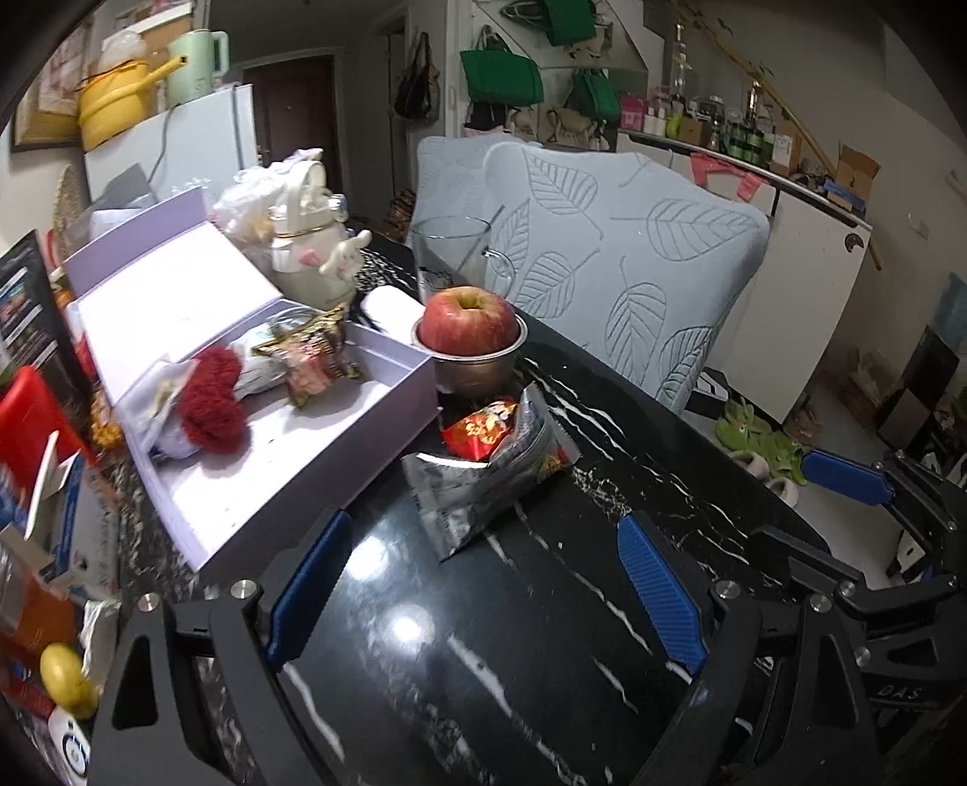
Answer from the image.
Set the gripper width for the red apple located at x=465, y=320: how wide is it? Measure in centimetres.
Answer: The red apple located at x=465, y=320: about 7.5 cm.
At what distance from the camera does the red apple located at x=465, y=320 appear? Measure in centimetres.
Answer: I'd say 27.0 cm.
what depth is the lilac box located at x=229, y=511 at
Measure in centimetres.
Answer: The lilac box located at x=229, y=511 sits about 22.5 cm away.
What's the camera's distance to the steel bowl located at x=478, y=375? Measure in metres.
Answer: Somewhere near 0.290 m.
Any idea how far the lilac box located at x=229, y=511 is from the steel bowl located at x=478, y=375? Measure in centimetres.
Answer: ~22.3 cm
